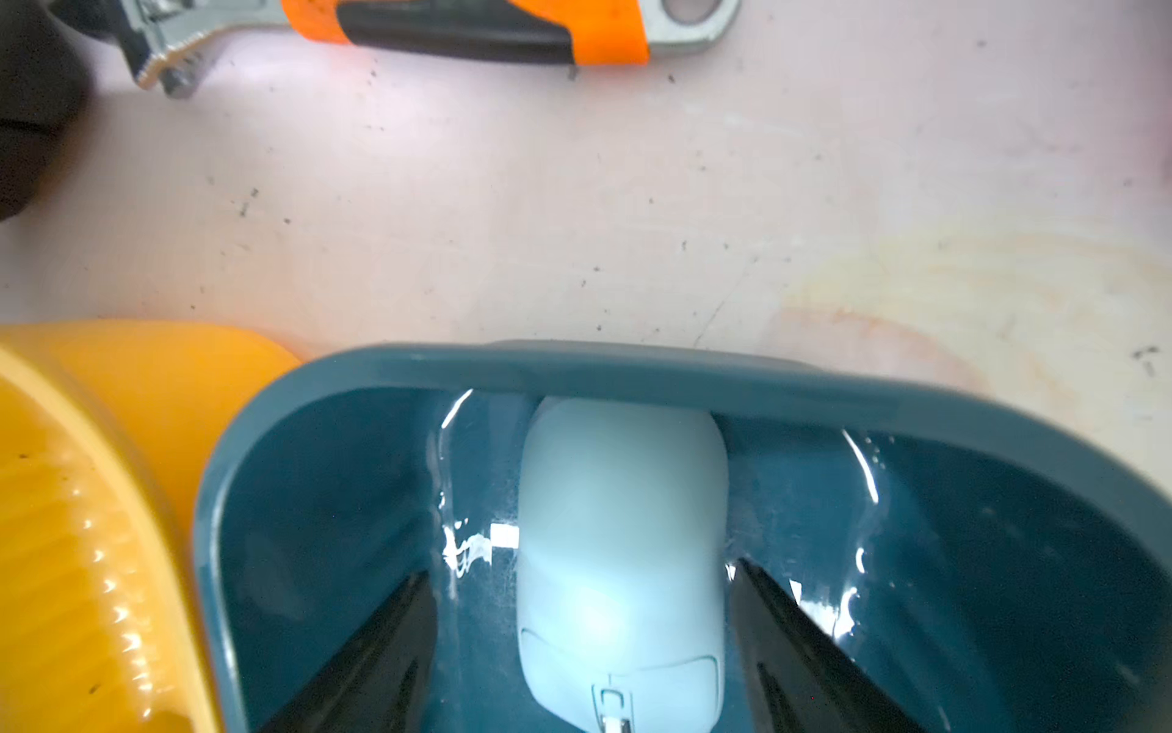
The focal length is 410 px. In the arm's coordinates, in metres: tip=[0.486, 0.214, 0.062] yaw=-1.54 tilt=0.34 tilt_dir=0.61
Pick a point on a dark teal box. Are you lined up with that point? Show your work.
Dark teal box: at (635, 375)
Spot straight below the gripper: (582, 594)
Offset right in the image ≈ 0.012 m
Offset up in the image ≈ 0.056 m
Image right, in the arm's axes = (cos(yaw), sin(yaw)) = (cos(-1.54), sin(-1.54)) = (0.031, -1.000)
Image up, in the arm's axes = (-sin(yaw), cos(yaw)) = (1.000, 0.031)
Move = offset right × image right + offset up × image up = 0.012 × (0.031, -1.000) + 0.056 × (1.000, 0.031) = (0.056, -0.010) m
Target = tip + move = (0.486, 0.214) + (0.056, -0.010) = (0.542, 0.204) m
Distance to move = √(0.056² + (-0.010)²) = 0.057 m
Lined up (within 0.02 m)? 0.057 ≥ 0.02, so no
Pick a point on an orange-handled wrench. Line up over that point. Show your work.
Orange-handled wrench: at (496, 24)
Spot straight below the gripper: (582, 594)
Offset right in the image ≈ -0.025 m
Offset up in the image ≈ 0.121 m
Image right, in the arm's axes = (cos(yaw), sin(yaw)) = (cos(-1.54), sin(-1.54)) = (0.031, -1.000)
Image up, in the arm's axes = (-sin(yaw), cos(yaw)) = (1.000, 0.031)
Move = offset right × image right + offset up × image up = -0.025 × (0.031, -1.000) + 0.121 × (1.000, 0.031) = (0.120, 0.029) m
Target = tip + move = (0.486, 0.214) + (0.120, 0.029) = (0.606, 0.243) m
Distance to move = √(0.120² + 0.029²) = 0.123 m
Lined up to begin with (within 0.02 m)? 0.123 ≥ 0.02, so no
